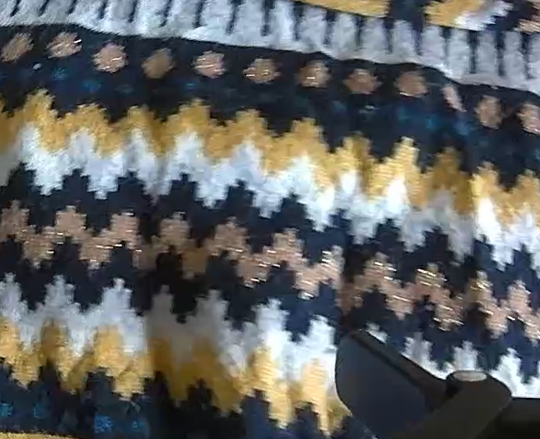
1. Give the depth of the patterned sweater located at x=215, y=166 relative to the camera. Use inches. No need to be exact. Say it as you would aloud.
seven inches
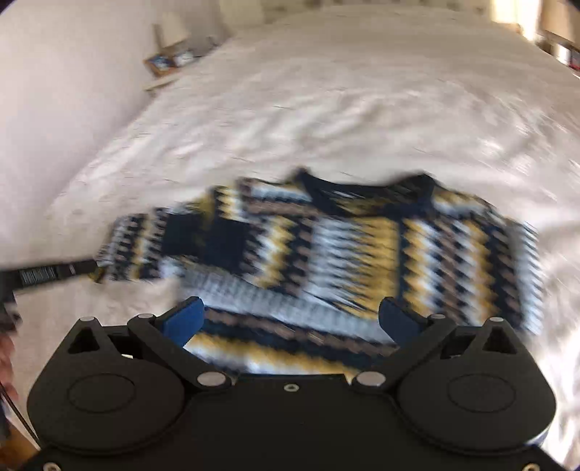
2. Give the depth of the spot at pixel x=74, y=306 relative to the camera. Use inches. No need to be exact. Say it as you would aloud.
fourteen inches
